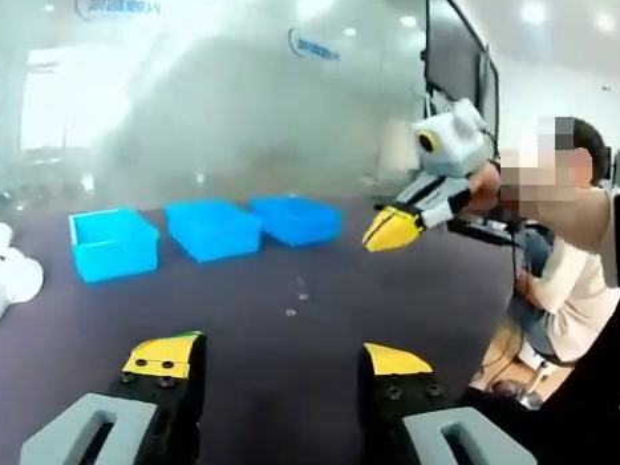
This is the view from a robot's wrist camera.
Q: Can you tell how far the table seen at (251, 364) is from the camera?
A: 0.209 metres
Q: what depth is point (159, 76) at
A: 0.535 metres
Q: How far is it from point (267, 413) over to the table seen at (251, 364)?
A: 0.053 metres
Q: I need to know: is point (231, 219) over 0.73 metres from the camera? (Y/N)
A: N
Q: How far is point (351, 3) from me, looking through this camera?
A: 0.849 metres
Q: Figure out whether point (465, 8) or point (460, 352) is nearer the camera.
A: Point (460, 352)
